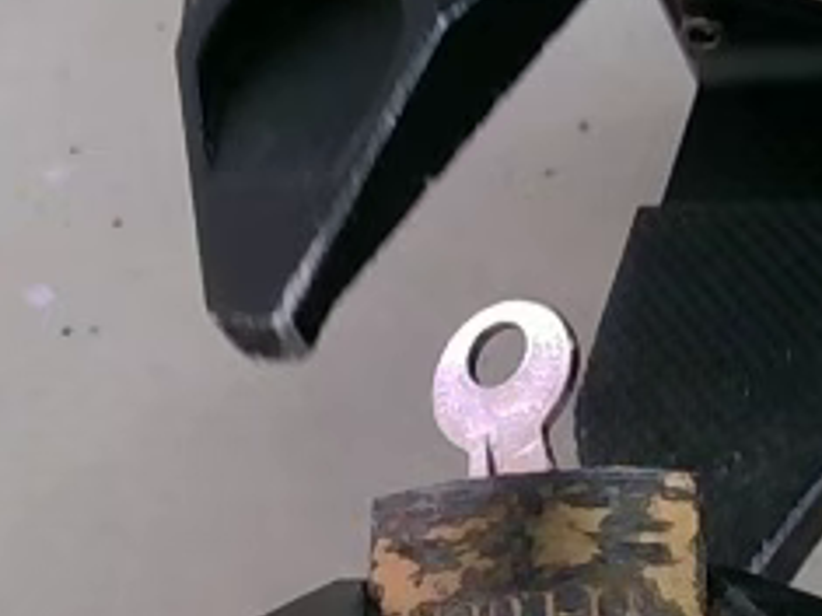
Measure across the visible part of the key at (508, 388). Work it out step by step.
True size ≈ 1.0 cm
Endpoints: (435, 388), (568, 388)
Size in the image = 568 − 435 = 133 px
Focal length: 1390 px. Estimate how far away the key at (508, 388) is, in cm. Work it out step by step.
Depth = focal length × true size ÷ size in the image = 1390 × 1.0 ÷ 133 = 10.5 cm
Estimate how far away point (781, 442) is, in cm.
11.4
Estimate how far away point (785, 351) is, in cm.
11.8
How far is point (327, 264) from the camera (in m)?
0.087
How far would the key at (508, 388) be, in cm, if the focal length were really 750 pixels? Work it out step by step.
Depth = focal length × true size ÷ size in the image = 750 × 1.0 ÷ 133 = 5.6 cm
